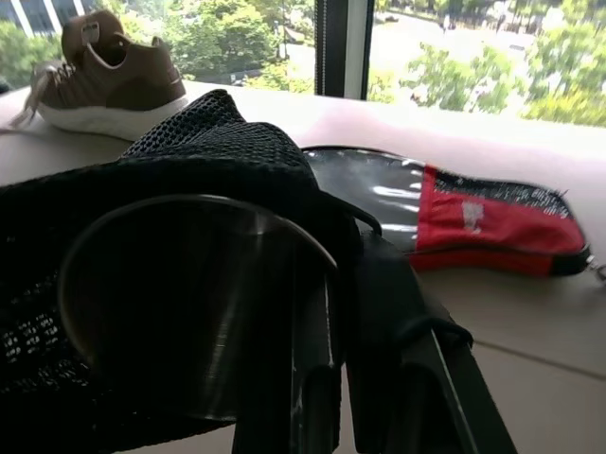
the point at (x=442, y=177) range from camera ... 34.9 cm
the point at (x=396, y=273) range from camera ... 7.0 cm
the point at (x=80, y=370) range from camera ... 9.6 cm
the point at (x=100, y=359) range from camera ... 9.6 cm
the point at (x=61, y=343) range from camera ... 9.2 cm
the point at (x=101, y=373) range from camera ... 9.6 cm
